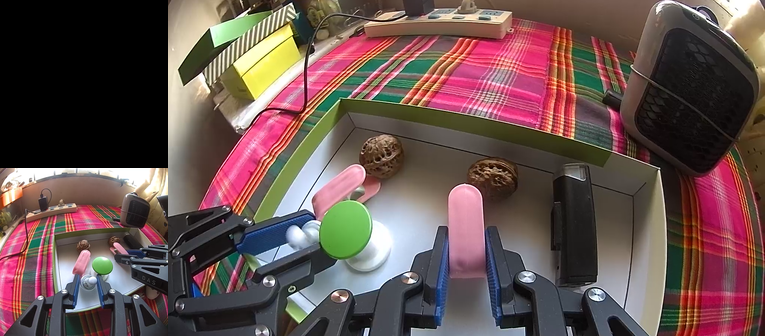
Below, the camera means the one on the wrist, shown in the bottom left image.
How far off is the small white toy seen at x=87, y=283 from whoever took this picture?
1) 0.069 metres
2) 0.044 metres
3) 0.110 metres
3
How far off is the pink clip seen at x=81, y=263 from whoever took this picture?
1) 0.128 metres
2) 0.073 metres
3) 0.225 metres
1
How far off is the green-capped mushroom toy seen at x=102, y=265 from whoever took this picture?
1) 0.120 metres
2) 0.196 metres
1
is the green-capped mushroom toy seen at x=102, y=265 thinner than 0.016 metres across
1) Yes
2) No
2
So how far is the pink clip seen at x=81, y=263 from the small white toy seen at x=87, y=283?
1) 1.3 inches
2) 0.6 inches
1
